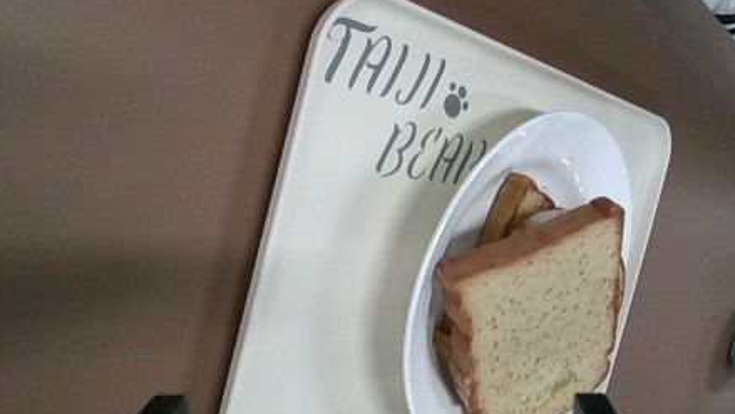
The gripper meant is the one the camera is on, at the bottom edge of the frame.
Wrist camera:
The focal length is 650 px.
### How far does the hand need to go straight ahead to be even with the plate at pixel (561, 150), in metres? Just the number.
0.253

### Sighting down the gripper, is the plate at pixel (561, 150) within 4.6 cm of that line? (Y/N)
N

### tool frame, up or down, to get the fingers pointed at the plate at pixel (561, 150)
up

